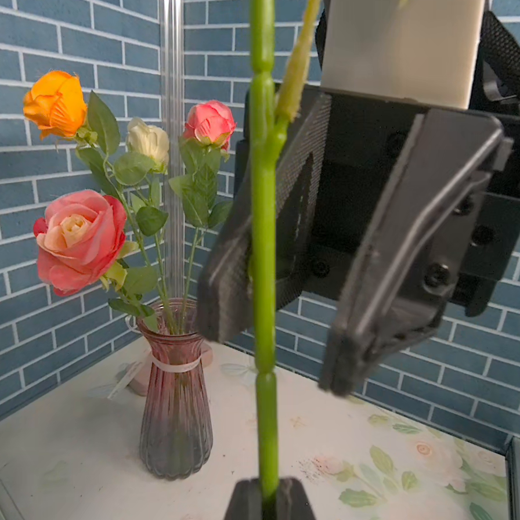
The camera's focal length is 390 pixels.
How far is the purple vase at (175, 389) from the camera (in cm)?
49.7
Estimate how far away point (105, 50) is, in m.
0.670
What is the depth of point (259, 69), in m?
0.075
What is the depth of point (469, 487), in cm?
57.7
